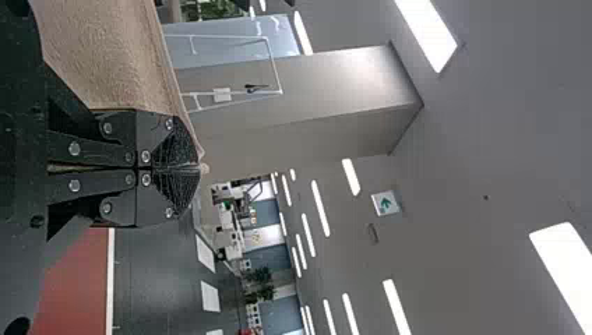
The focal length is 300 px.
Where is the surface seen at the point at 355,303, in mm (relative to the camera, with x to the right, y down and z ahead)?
(950, 2388, 5241)

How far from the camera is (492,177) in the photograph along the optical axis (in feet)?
6.078

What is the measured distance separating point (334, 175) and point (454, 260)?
2929 millimetres

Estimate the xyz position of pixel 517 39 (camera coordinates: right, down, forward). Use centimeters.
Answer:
(111.3, -65.0, 154.1)

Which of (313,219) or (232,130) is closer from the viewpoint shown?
(232,130)

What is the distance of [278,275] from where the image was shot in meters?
12.715

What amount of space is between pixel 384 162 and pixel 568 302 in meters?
1.946

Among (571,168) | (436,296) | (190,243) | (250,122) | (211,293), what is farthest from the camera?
(211,293)

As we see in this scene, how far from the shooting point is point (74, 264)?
2060mm

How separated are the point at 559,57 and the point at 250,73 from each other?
1.909 metres

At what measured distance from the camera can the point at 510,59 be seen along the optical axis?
160.0 centimetres

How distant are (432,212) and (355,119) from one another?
40.73 inches

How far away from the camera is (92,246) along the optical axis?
231.9cm

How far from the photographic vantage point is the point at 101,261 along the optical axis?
2.400m

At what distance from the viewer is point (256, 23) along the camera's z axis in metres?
2.751

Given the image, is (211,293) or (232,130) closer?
(232,130)

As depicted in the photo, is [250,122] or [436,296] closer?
[250,122]

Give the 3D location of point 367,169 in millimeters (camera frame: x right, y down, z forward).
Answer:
(824, 42, 3715)

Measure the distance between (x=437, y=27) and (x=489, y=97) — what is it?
0.637 metres

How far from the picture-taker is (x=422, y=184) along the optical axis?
2.614 metres

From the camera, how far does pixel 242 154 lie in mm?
2417

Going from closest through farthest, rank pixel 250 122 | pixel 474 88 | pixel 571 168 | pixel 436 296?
pixel 571 168, pixel 474 88, pixel 250 122, pixel 436 296

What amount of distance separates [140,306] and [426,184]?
2.934m
